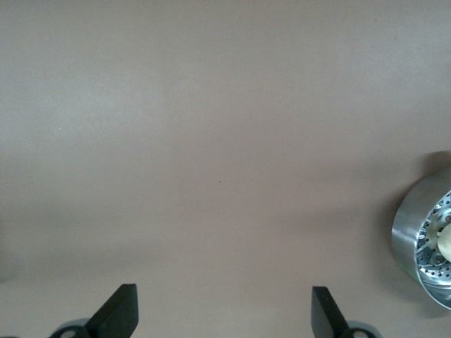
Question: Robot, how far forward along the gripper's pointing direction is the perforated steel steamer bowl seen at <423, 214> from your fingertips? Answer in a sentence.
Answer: Looking down the gripper's axis, the fingertips are behind the perforated steel steamer bowl seen at <423, 214> by 28.6 centimeters.

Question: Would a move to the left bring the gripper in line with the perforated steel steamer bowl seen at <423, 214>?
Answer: no

